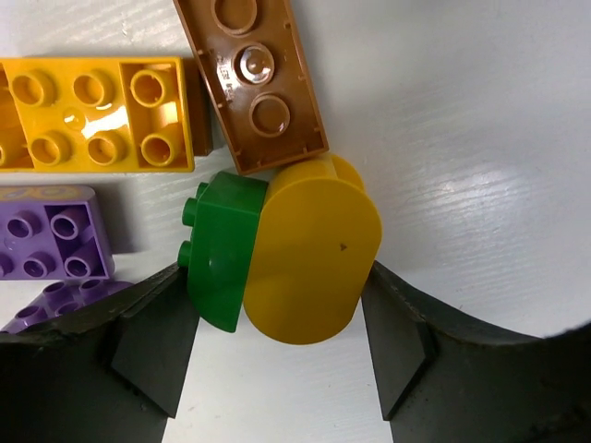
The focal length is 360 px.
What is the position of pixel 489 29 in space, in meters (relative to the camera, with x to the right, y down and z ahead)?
(0.062, -0.062, 0.114)

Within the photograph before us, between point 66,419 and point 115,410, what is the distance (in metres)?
0.01

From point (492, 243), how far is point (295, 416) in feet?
0.43

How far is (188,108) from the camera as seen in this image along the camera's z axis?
109 mm

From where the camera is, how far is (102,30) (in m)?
0.12

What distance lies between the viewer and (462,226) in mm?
143

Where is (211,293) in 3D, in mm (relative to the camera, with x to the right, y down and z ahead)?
(-28, 23, 121)

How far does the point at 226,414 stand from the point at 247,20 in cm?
18.4

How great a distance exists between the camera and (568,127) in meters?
0.13

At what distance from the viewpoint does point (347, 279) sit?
0.12m

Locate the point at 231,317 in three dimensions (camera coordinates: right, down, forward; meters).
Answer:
(-0.022, 0.032, 0.125)

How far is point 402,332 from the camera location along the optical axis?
90 millimetres

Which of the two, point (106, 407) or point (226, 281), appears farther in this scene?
point (226, 281)

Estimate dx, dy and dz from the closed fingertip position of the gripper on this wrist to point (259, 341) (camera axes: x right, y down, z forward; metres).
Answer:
(-0.011, 0.038, 0.020)

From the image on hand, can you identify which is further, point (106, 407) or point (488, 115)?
point (488, 115)

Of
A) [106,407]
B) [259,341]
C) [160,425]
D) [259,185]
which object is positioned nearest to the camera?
[106,407]

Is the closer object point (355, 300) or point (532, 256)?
point (355, 300)

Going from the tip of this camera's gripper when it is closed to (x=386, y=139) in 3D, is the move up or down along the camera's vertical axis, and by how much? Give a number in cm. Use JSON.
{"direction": "up", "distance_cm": 4.7}

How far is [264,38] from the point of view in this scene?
0.11 m

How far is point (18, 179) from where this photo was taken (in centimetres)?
13.7

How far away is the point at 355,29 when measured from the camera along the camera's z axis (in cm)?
11.5

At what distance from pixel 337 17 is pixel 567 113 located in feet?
0.28

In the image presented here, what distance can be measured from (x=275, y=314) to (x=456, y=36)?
0.356ft

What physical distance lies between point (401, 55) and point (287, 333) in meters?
0.10

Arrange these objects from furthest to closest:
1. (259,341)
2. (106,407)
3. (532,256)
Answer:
(259,341), (532,256), (106,407)

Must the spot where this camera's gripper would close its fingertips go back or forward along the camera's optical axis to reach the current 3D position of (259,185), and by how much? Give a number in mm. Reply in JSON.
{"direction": "back", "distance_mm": 24}

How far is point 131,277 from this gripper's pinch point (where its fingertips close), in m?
0.07
